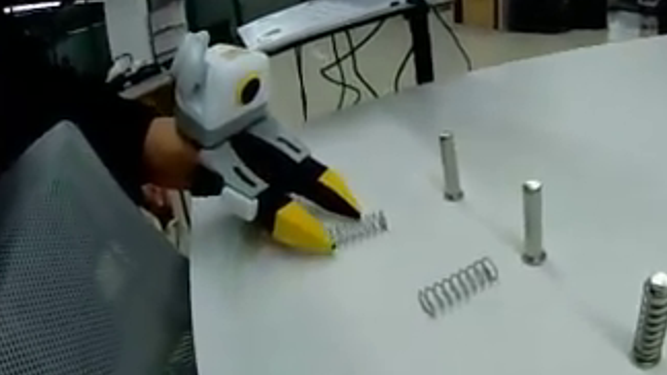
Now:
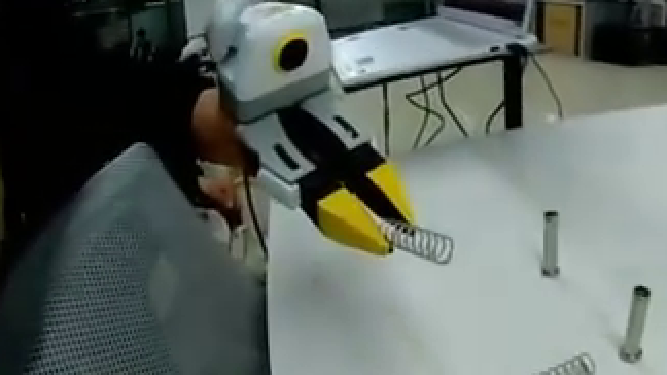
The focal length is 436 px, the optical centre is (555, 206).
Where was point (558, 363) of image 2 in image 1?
[460, 269]
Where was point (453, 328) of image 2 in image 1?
[361, 256]
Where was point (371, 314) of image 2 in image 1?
[285, 256]
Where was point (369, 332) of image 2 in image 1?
[283, 272]
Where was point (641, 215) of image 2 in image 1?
[545, 140]
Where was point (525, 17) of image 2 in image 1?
out of view
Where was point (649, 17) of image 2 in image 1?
out of view
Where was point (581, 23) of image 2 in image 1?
out of view
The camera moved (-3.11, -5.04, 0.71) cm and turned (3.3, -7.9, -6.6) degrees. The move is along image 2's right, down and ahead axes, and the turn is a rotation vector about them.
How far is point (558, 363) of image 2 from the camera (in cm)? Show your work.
Same point in image 1: (460, 269)
Lens distortion: too large to triangulate
Estimated depth ≈ 28.6 cm
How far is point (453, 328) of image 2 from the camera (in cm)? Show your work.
Same point in image 1: (361, 256)
Lens distortion: too large to triangulate
Estimated depth ≈ 31.0 cm
